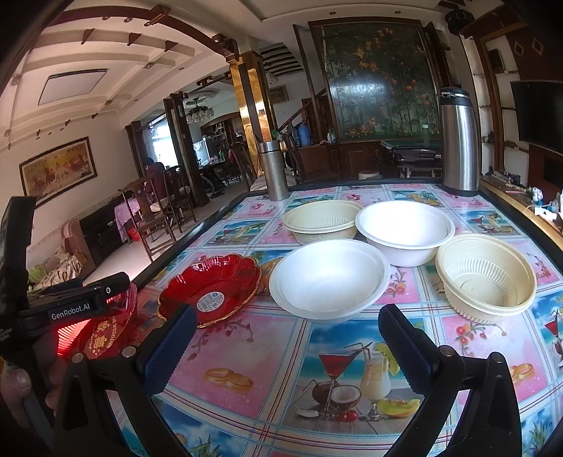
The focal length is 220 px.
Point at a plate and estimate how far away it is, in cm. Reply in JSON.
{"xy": [220, 284], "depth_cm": 32.0}
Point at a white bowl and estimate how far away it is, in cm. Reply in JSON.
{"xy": [329, 280], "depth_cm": 26.9}
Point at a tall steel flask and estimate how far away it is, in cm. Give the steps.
Location: (270, 154)
Edge pixels: (264, 173), (285, 168)
Apparent size = sqrt((285 - 264)^2 + (173 - 168)^2) = 22 px
True size ≈ 6.4 cm
Depth = focal length * true size / apparent size = 220 * 6.4 / 22 = 64.0 cm
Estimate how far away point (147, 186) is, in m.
2.32
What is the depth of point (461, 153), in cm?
39.7
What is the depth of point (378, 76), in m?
2.32
